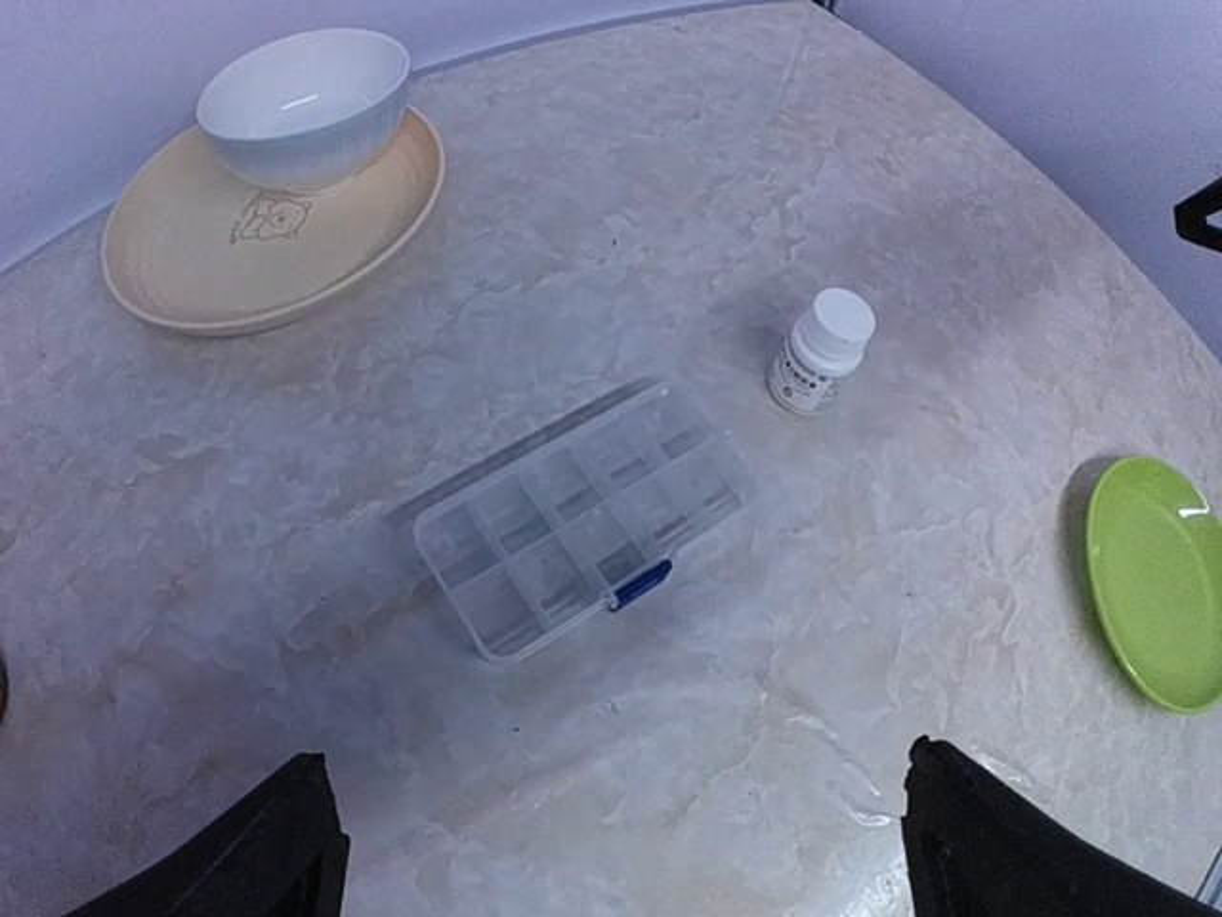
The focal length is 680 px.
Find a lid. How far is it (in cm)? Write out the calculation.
Pixel: (569, 530)
Endpoints: (450, 598), (729, 444)
Apparent size = sqrt((729 - 450)^2 + (598 - 444)^2) = 319 px
Real size: about 13.8 cm
Distance from the camera = focal length * real size / apparent size = 680 * 13.8 / 319 = 29.4 cm
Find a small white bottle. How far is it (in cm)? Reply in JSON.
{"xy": [825, 344], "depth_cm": 26.9}
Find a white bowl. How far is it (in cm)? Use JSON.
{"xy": [308, 106], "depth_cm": 33.1}
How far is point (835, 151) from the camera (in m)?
0.423
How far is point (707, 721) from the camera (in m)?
0.242
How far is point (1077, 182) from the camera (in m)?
0.505
